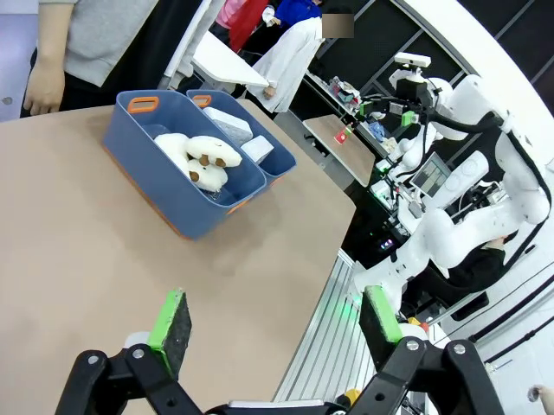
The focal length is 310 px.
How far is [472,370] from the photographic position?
79mm

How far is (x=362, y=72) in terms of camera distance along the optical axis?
4.029 meters

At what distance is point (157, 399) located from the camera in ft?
0.240

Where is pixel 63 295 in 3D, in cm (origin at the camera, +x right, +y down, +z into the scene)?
(-24.2, 9.5, 29.1)

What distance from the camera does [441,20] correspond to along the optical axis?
10.445 ft

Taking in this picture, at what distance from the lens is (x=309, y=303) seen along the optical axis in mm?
591

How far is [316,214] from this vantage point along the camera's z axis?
2.847ft

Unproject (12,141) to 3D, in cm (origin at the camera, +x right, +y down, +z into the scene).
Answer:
(-40.0, -10.7, 34.5)

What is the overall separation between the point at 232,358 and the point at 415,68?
2.166 feet

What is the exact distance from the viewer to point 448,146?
146.07 inches

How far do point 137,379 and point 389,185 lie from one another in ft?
7.389

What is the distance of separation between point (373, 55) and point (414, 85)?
396.4cm

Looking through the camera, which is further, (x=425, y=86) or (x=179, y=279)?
(x=425, y=86)

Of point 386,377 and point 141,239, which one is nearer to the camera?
point 386,377

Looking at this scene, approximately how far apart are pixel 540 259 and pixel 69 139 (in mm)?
3204

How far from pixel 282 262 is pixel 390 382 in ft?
1.793

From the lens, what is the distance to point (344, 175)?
89.82 inches

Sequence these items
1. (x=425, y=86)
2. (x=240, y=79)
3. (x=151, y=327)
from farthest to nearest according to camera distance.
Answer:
(x=240, y=79) > (x=425, y=86) > (x=151, y=327)

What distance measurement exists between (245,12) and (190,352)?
7.773ft

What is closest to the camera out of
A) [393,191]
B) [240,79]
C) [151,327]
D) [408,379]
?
[408,379]

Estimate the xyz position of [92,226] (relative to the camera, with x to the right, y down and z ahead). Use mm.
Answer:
(-252, 19, 378)

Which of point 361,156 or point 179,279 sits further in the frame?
point 361,156

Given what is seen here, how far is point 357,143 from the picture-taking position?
8.967 ft
